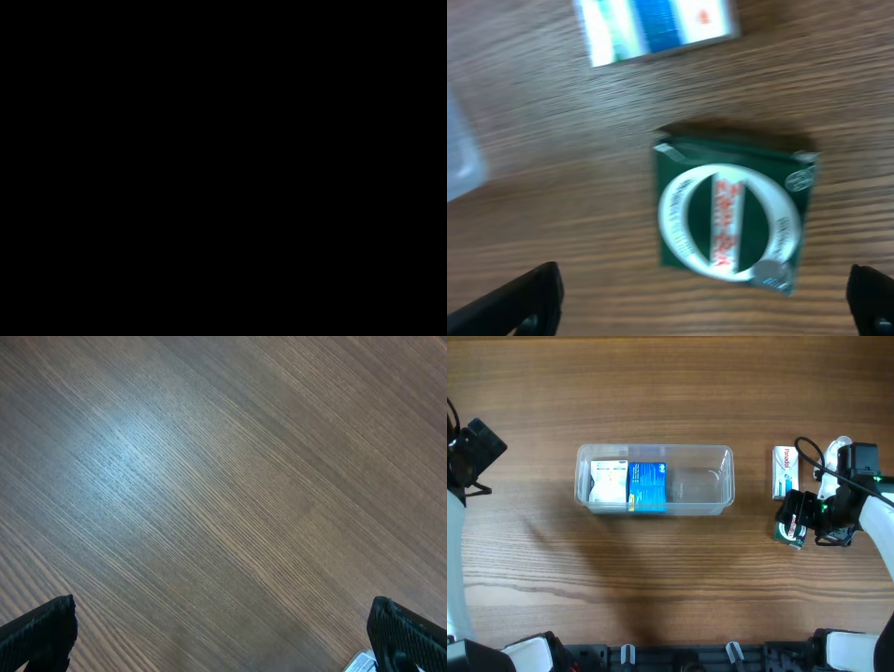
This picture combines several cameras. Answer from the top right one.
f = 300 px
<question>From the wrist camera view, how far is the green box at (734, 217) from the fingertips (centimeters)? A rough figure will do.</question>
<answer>3</answer>
